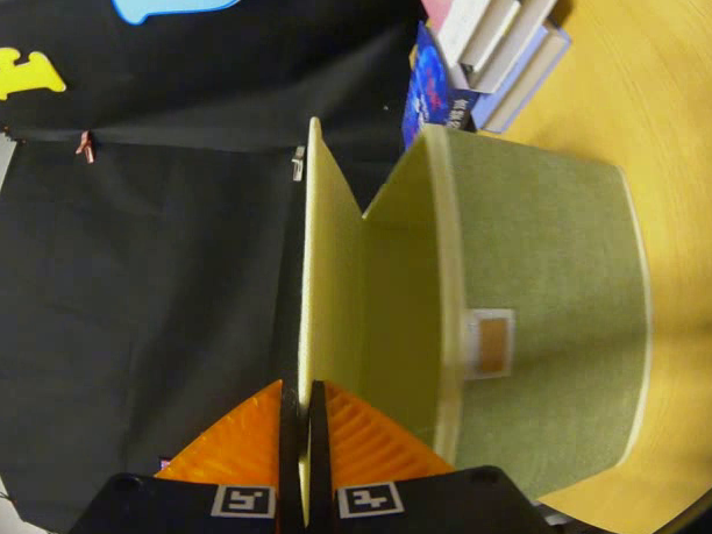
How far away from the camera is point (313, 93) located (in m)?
0.880

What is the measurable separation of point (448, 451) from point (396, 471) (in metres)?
0.090

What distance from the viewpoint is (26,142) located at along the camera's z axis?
3.349 ft

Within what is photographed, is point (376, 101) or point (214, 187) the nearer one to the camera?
point (376, 101)

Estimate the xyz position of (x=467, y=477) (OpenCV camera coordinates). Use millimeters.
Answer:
(27, 57, 74)

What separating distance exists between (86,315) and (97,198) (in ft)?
1.451

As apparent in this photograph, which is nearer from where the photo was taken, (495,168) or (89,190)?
(495,168)

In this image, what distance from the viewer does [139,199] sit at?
1.024 meters

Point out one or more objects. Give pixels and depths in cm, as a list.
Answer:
- green storage box (541,305): 18.8 cm

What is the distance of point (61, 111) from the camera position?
86.9cm

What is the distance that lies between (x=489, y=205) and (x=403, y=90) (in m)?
0.812

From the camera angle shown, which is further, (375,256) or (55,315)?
(55,315)

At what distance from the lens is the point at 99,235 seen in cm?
100.1

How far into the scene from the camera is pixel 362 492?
0.234 feet

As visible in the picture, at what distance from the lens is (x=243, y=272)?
3.347ft

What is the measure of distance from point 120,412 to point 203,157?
3.118ft

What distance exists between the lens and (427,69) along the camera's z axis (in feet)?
1.440

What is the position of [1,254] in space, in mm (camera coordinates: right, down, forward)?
(-1283, -5, 951)
